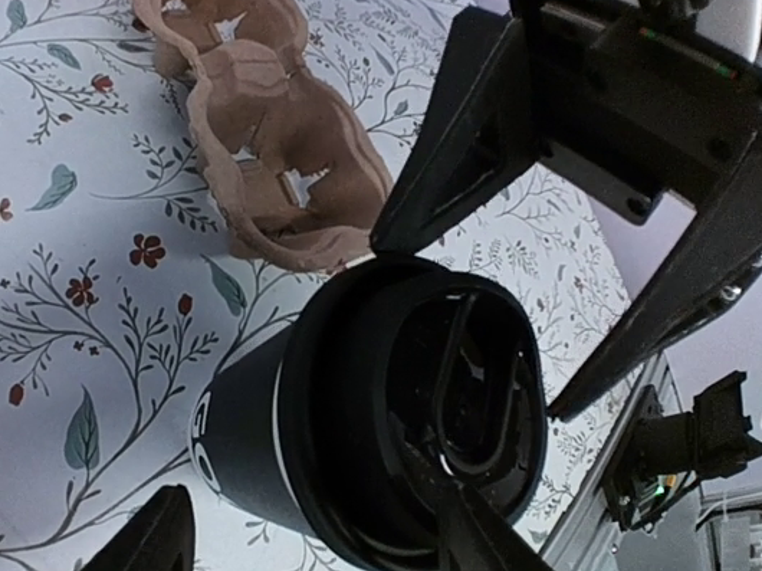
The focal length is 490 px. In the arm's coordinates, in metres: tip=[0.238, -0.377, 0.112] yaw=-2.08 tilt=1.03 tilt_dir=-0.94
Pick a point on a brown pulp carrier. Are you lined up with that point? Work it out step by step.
Brown pulp carrier: at (248, 140)
Where the gripper would land if lowered straight down: (313, 509)
Offset right in the image ≈ 0.022 m, ignoring height (the point only appears left of the landing spot because of the viewpoint)
Offset up in the image ≈ 0.172 m
Image right, in the arm's axes = (cos(yaw), sin(yaw)) = (cos(-2.08), sin(-2.08)) = (-0.487, -0.873)
Image up, in the arm's axes = (-sin(yaw), cos(yaw)) = (0.873, -0.487)
Move = offset right × image right + offset up × image up = 0.022 × (-0.487, -0.873) + 0.172 × (0.873, -0.487) = (0.139, -0.103) m
Goal = tip + move = (0.238, -0.377) + (0.139, -0.103) = (0.377, -0.480) m
Distance to move = √(0.139² + (-0.103)²) = 0.173 m
Lined up (within 0.02 m)? 0.173 ≥ 0.02, so no
